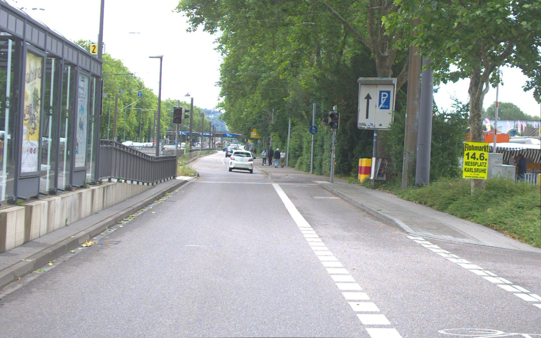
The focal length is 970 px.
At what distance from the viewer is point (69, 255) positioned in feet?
43.6

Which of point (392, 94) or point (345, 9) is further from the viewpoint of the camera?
point (345, 9)

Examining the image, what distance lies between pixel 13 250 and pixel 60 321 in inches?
164

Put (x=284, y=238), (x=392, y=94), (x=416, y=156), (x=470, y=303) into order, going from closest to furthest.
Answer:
(x=470, y=303)
(x=284, y=238)
(x=416, y=156)
(x=392, y=94)

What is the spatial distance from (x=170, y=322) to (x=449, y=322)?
8.18 feet

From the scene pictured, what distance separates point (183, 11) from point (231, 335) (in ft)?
107

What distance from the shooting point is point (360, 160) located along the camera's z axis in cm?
4924

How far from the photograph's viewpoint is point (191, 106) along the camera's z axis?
1745 inches

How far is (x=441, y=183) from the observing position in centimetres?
2829

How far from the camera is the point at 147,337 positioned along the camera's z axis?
7.73m

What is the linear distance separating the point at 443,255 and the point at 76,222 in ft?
20.1

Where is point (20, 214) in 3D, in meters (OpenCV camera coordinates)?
(-3.17, 0.62, 12.30)

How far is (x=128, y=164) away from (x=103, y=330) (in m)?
15.8

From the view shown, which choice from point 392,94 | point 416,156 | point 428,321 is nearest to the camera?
point 428,321

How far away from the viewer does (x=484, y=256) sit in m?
14.8

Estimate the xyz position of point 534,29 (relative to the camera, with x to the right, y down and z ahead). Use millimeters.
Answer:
(5470, -2793, 19898)

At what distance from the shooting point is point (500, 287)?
36.3 ft

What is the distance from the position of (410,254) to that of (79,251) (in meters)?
4.87

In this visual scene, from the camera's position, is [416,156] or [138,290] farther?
[416,156]

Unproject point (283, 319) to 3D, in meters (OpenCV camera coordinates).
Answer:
(0.13, 1.36, 8.59)

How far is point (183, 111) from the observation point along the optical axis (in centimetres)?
4396

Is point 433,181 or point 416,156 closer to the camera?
point 433,181

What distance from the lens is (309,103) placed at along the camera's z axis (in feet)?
219
